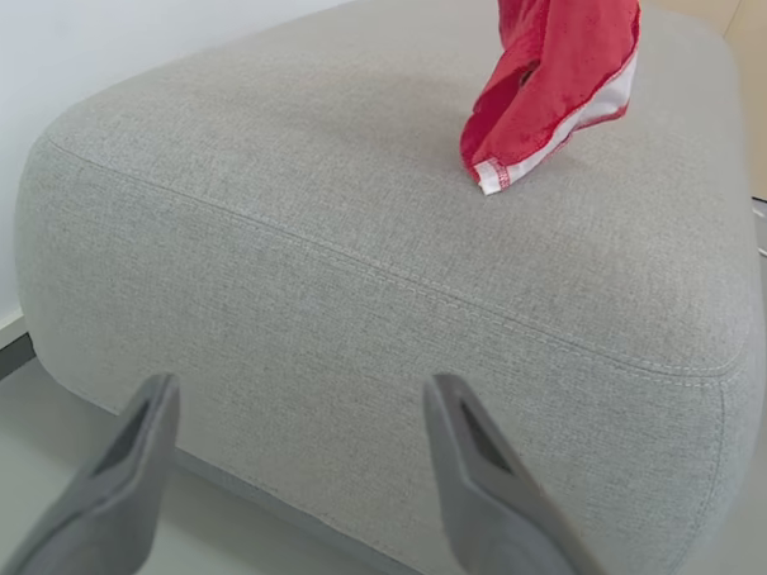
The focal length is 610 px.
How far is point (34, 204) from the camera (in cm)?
45.2
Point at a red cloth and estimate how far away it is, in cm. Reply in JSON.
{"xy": [563, 15], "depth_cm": 33.1}
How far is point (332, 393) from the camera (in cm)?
39.7
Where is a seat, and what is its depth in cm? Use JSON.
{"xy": [373, 270], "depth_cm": 37.2}
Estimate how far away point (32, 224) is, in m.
0.46
